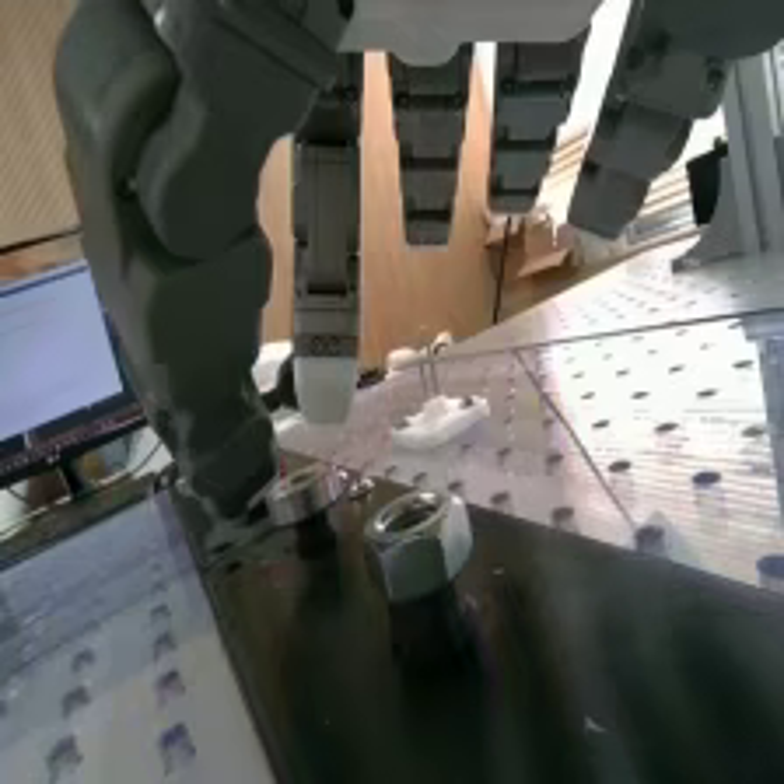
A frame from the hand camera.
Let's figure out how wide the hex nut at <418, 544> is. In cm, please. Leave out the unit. 1.8
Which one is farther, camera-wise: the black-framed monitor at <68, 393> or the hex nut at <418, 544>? black-framed monitor
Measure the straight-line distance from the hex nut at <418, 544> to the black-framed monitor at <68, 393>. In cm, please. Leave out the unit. 100.4
